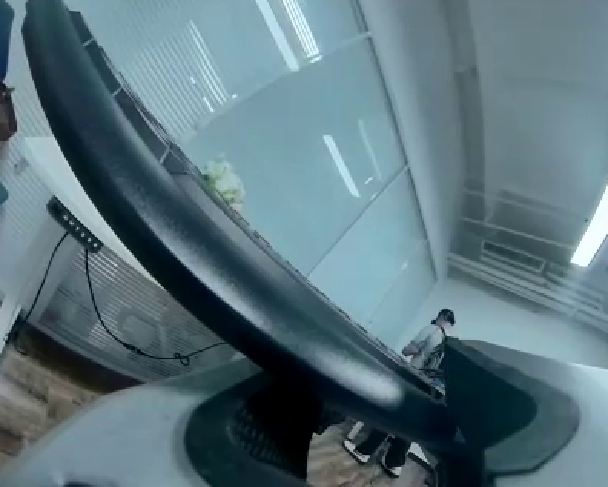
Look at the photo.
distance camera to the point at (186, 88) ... 30.2 inches
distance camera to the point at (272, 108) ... 37.0 inches
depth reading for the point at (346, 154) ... 46.5 inches
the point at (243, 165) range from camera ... 39.0 inches
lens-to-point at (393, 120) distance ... 48.1 inches
